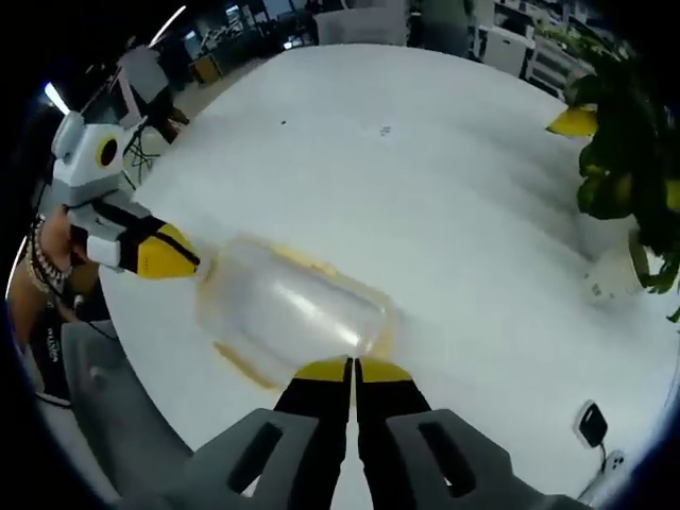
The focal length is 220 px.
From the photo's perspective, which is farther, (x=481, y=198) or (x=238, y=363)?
(x=481, y=198)

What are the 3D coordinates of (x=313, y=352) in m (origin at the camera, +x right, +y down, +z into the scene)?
(-0.037, 0.099, 0.221)

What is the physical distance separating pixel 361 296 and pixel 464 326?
11.6cm

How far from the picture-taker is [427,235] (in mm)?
249

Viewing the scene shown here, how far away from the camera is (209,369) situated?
227 millimetres

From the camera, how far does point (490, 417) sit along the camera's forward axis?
162 millimetres

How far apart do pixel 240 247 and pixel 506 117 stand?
0.557 m

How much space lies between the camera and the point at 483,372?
7.23 inches

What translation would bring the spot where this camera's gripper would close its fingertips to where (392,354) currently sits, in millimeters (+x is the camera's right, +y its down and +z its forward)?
(32, 40, 81)

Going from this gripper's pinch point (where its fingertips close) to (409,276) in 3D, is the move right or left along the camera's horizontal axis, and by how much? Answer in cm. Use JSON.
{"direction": "right", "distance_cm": 5.3}

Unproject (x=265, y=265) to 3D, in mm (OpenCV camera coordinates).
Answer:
(-105, 8, 267)

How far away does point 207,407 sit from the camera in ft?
0.678

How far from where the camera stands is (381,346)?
213 millimetres

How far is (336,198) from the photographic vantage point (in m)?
0.286

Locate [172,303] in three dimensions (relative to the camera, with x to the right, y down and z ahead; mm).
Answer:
(-281, 71, 271)

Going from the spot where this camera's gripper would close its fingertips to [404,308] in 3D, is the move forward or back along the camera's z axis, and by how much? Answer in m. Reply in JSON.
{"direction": "forward", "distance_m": 0.096}

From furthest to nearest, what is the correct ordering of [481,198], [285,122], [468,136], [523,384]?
[285,122], [468,136], [481,198], [523,384]

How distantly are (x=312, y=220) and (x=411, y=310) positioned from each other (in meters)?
0.161

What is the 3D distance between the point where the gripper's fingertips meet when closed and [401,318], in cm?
10.2

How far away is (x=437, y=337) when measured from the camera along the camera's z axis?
0.681 ft

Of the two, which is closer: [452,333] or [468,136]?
[452,333]

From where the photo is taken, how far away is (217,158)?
0.380 meters

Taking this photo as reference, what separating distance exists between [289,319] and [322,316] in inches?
1.51

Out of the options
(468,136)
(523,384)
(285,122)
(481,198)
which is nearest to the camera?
(523,384)

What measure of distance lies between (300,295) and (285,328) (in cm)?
4.1

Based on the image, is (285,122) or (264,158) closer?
(264,158)

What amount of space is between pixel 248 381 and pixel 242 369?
0.055 feet
